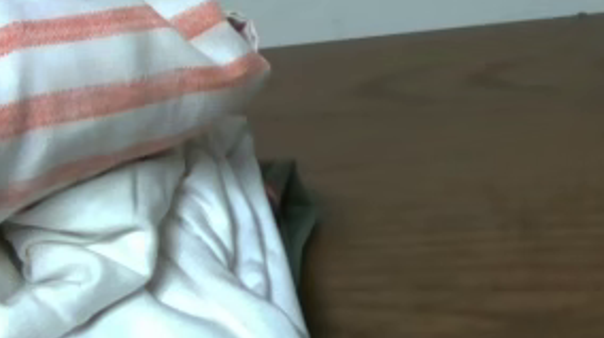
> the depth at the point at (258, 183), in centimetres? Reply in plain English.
From the lens, the point at (258, 183) is about 28.0 centimeters away.
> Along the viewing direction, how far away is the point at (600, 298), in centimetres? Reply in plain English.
Relative to the camera, the point at (600, 298) sits at a depth of 31.5 centimeters.
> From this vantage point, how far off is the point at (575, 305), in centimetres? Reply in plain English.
The point at (575, 305) lies at roughly 31.5 centimeters from the camera.
